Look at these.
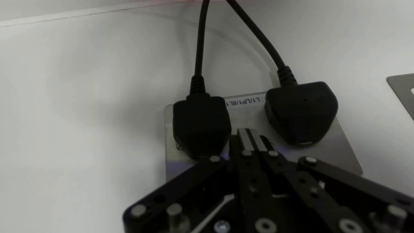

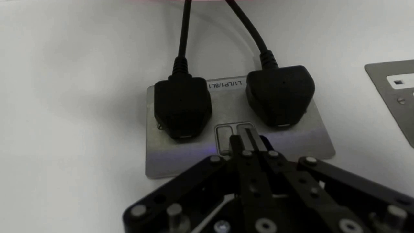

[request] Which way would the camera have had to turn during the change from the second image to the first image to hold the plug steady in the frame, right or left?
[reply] Left
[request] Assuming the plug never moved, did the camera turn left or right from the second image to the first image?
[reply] Right
